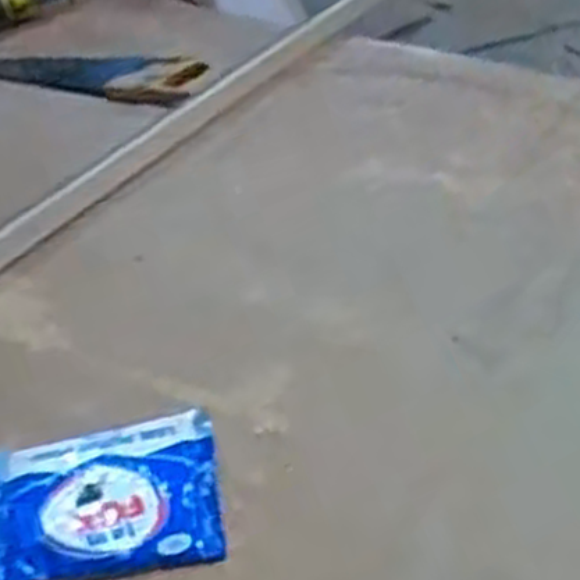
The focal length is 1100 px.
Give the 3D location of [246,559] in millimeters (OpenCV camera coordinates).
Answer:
(-32, 202, 837)

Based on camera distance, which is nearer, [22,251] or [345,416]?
[345,416]

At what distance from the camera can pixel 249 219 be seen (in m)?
1.217

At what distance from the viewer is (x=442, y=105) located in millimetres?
1332

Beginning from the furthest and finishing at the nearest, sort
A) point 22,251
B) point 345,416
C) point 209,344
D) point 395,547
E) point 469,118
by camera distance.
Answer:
point 469,118 → point 22,251 → point 209,344 → point 345,416 → point 395,547

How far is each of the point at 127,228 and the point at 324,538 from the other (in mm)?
452

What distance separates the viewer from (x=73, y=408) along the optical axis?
1.010 m

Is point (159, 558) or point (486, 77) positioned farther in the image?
point (486, 77)

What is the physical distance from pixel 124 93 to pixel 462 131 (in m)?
0.435

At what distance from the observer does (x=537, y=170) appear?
120.3 centimetres

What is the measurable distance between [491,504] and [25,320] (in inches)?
19.51

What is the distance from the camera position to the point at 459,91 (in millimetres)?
1334

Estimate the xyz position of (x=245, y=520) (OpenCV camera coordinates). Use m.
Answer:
(-0.034, 0.178, 0.861)

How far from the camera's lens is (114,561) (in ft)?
2.758

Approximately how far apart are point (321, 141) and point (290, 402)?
0.389 meters

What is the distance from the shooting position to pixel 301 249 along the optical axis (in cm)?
124.6

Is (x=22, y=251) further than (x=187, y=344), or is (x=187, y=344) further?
(x=22, y=251)

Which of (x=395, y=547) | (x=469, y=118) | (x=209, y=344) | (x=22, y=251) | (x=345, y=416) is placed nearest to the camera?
(x=395, y=547)

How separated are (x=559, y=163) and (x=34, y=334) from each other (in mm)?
581

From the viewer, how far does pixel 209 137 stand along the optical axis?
1274mm

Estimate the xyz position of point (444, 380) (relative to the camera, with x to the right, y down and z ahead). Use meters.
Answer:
(0.131, 0.077, 0.930)

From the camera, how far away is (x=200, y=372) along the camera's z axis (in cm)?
100.5

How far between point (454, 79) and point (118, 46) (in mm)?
467
